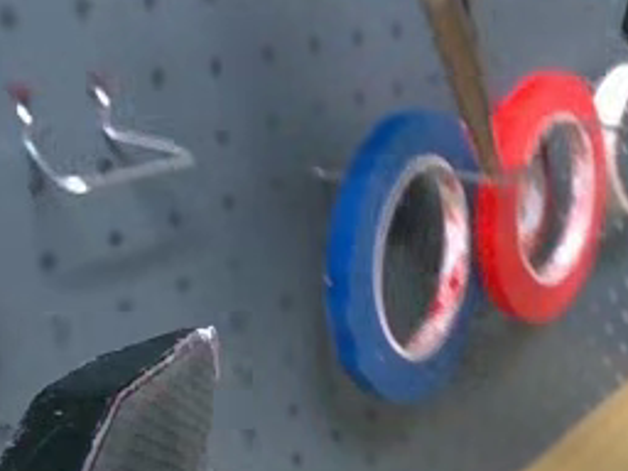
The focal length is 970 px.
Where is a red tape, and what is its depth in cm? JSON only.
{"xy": [548, 101], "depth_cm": 44.6}
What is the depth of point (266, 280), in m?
0.375
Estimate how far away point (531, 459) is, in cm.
60.4
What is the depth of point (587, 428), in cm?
62.8
